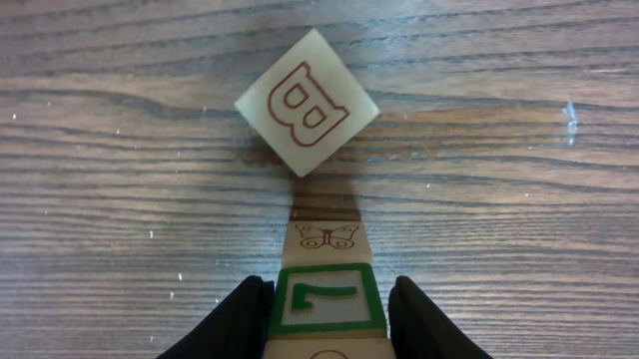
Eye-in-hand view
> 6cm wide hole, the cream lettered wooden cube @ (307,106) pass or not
yes
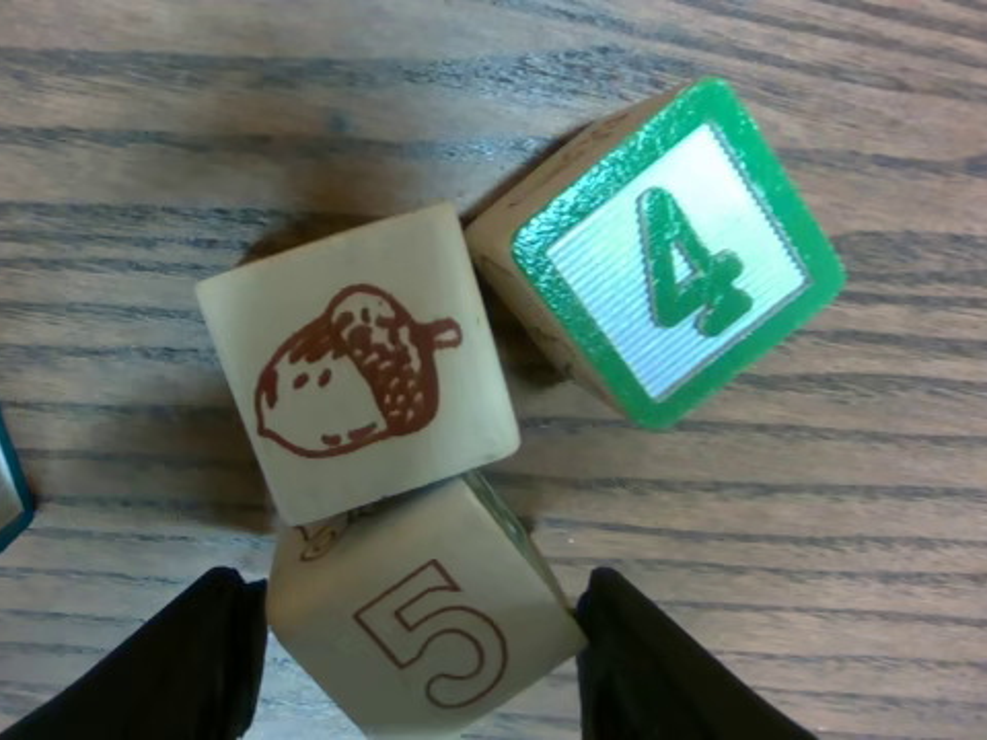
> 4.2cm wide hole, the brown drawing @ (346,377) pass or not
yes
